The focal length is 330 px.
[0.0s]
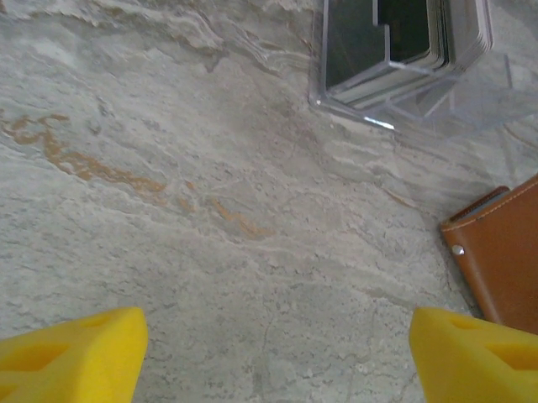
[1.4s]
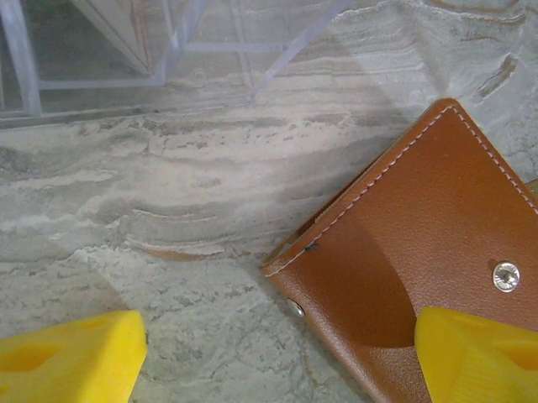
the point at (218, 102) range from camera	11 cm
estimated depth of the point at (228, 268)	10 cm
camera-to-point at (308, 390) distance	10 cm
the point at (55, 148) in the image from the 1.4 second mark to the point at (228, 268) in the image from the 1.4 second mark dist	6 cm
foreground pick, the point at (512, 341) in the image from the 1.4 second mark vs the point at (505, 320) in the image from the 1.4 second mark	the point at (512, 341) in the image from the 1.4 second mark
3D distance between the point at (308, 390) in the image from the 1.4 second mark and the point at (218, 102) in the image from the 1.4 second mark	9 cm
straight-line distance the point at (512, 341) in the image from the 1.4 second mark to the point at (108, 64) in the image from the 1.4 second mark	13 cm
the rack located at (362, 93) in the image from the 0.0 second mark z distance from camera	17 cm
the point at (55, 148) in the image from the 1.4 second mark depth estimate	9 cm
